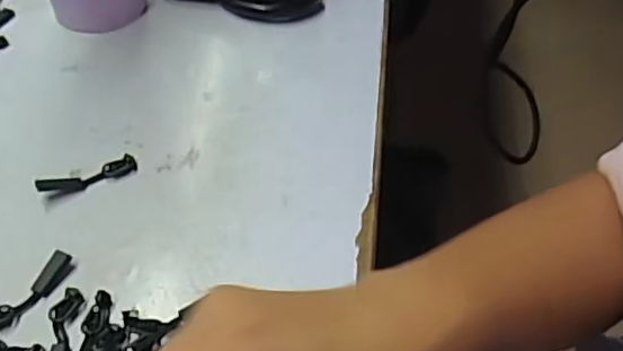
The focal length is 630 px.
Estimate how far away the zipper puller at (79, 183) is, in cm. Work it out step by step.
Endpoints: (37, 191), (137, 162)
Real size ~ 5.7 cm
Size in pixels = sqrt((137 - 37)**2 + (191 - 162)**2) = 104 px
Distance = focal length * real size / size in pixels = 630 * 5.7 / 104 = 34.5 cm
